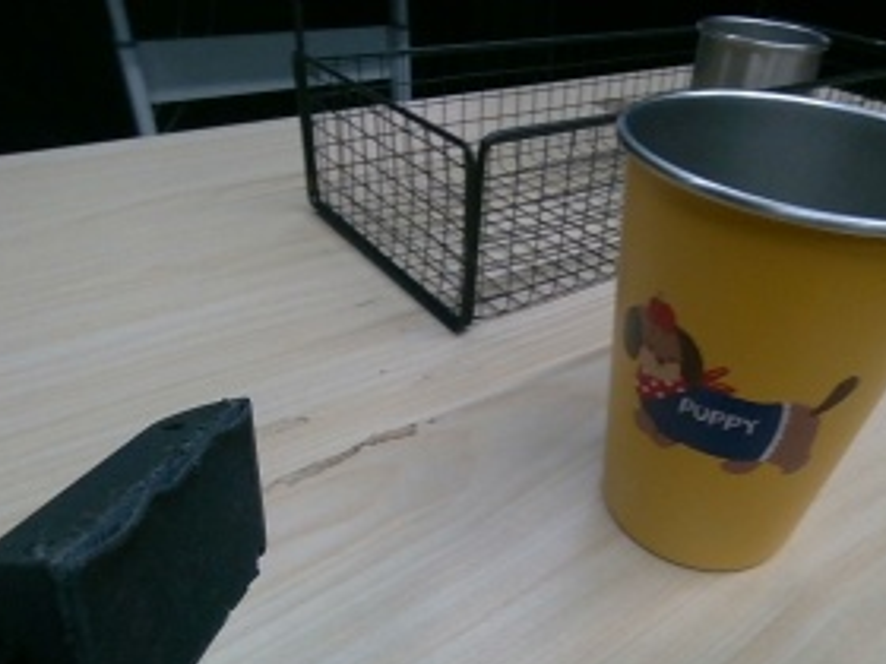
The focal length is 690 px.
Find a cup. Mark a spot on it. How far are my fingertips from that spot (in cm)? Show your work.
Where the fingertips would meet: pixel (581, 418), depth ≈ 11.2 cm
Cup: pixel (811, 213), depth ≈ 11.8 cm
Ahead = object depth − fingertip depth = 11.8 − 11.2 = 0.6 cm
Right of the fingertips ≈ 4.0 cm
Down from the fingertips ≈ -3.5 cm
Distance = √(ahead² + right² + down²) = √(0.6² + 4.0² + (-3.5)²) = 5.3 cm
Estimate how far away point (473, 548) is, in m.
0.193
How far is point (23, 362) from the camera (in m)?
0.247
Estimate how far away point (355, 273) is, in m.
0.316
